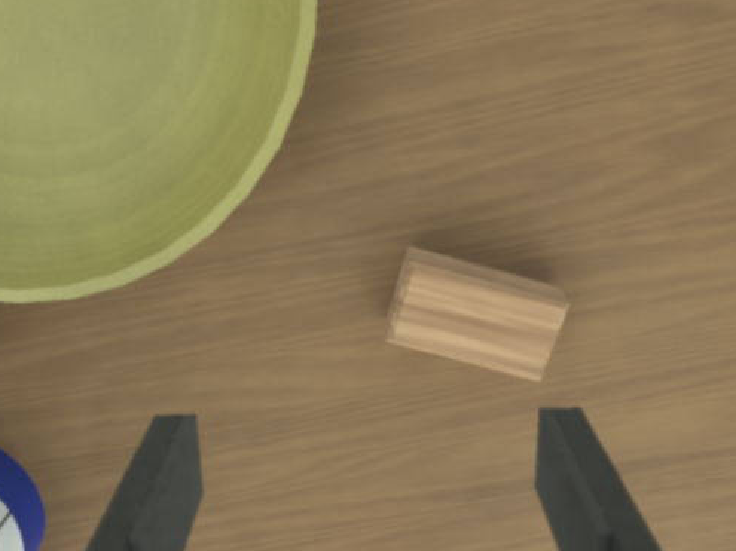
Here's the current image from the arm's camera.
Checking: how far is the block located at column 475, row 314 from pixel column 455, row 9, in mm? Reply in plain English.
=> The segment joining the block located at column 475, row 314 and pixel column 455, row 9 has a length of 69 millimetres.
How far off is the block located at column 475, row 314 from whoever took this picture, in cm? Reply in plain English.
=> The distance from the camera to the block located at column 475, row 314 is 19.4 centimetres.
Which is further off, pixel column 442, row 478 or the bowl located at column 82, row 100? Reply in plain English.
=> Between pixel column 442, row 478 and the bowl located at column 82, row 100, the more distant from the lens is pixel column 442, row 478.
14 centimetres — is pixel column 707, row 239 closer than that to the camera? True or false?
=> false
